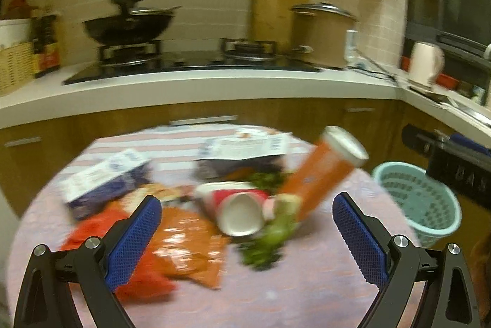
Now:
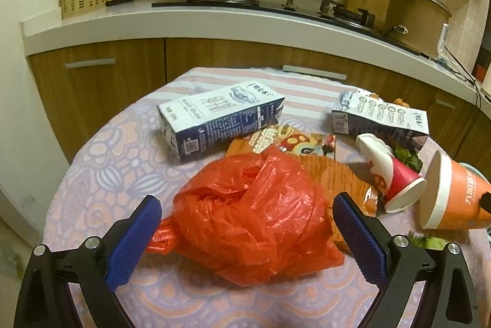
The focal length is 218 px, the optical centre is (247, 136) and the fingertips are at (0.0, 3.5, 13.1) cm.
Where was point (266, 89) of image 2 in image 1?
[136, 155]
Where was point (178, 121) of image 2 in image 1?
[70, 194]
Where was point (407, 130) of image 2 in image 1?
[262, 157]
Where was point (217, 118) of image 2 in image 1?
[96, 188]
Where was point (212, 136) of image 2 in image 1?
[92, 202]
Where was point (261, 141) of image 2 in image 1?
[133, 199]
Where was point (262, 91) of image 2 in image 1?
[132, 158]
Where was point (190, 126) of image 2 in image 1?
[78, 197]
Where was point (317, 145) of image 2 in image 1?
[177, 196]
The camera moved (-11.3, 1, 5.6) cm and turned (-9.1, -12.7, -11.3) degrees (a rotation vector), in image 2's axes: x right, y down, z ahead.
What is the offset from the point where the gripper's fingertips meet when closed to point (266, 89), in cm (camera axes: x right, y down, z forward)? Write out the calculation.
Match in image 1: (136, 155)
Lens distortion: too large to triangulate
Depth ~ 25.1 cm
Right of the camera = (x - centre x) * depth / focal length = (266 - 247) * 25.1 / 218 = 2.2 cm
Down from the camera = (y - centre y) * depth / focal length = (89 - 136) * 25.1 / 218 = -5.4 cm
Offset = (right, down, depth) - fingertips = (2.2, -5.4, 25.1) - (0.0, 3.5, 13.1) = (2.2, -8.9, 12.0) cm
If I closed now, would that point be between the fingertips? no
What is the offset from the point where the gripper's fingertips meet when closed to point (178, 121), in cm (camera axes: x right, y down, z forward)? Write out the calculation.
Match in image 1: (70, 194)
Lens distortion: too large to triangulate
Depth ~ 18.0 cm
Right of the camera ~ -5.9 cm
Down from the camera ~ -1.3 cm
Offset = (right, down, depth) - fingertips = (-5.9, -1.3, 18.0) - (0.0, 3.5, 13.1) = (-5.9, -4.8, 4.9) cm
If I closed now, would that point be between the fingertips? no
